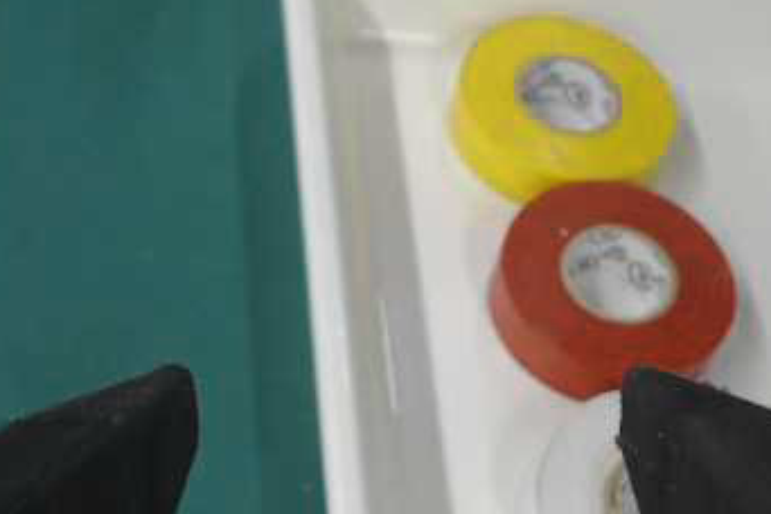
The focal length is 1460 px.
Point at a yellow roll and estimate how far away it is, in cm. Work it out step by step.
Position in the image: (560, 104)
Endpoints: (451, 123), (665, 81)
Size in the image = sqrt((665 - 451)^2 + (123 - 81)^2) = 218 px
Real size ≈ 7.5 cm
Depth = focal length * real size / size in the image = 1460 * 7.5 / 218 = 50.2 cm
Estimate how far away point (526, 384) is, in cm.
43.3
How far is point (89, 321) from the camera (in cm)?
41.9
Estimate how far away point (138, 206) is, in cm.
44.5
